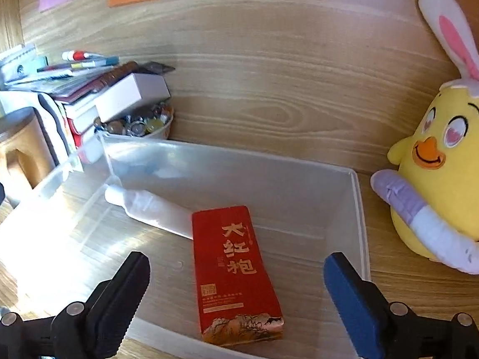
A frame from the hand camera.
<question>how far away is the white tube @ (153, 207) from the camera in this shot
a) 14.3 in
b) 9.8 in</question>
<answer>b)</answer>
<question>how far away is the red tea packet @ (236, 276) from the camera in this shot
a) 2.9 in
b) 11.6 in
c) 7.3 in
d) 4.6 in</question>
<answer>c)</answer>
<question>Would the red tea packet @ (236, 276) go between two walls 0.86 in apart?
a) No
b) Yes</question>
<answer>a)</answer>
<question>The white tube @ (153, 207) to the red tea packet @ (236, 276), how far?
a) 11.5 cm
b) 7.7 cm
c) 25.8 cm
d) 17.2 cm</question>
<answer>a)</answer>
